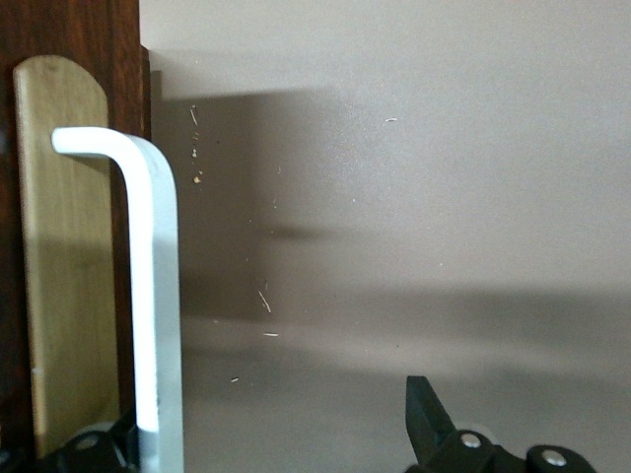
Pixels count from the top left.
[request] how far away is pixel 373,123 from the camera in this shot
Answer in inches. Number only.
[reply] 9.6
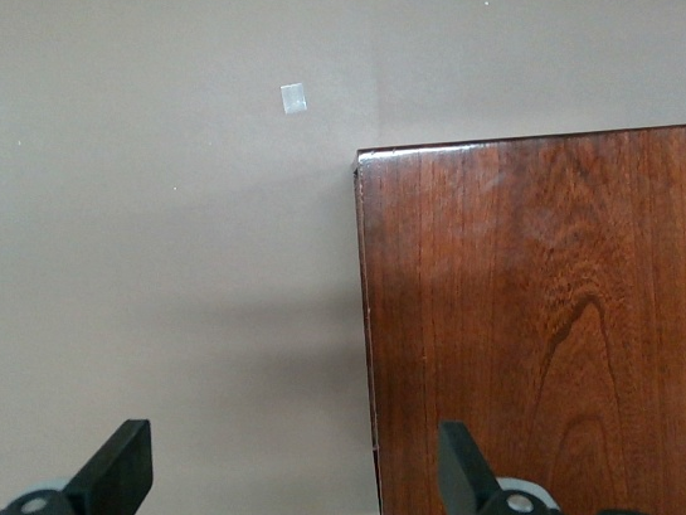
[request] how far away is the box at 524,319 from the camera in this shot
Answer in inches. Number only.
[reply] 13.9
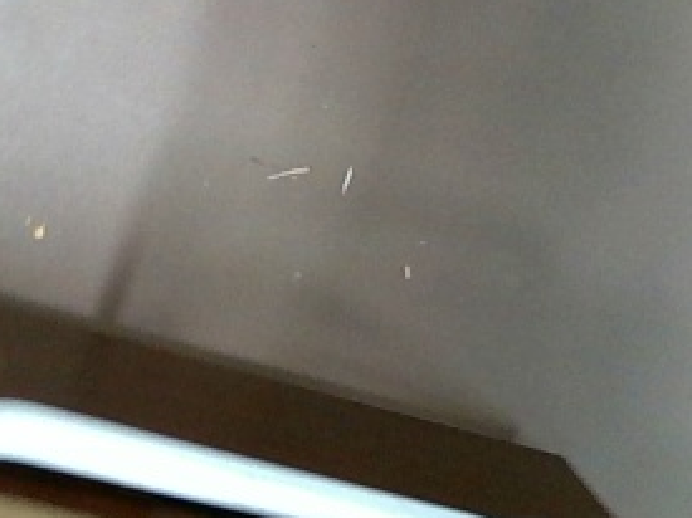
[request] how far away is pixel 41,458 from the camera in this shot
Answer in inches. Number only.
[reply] 9.6
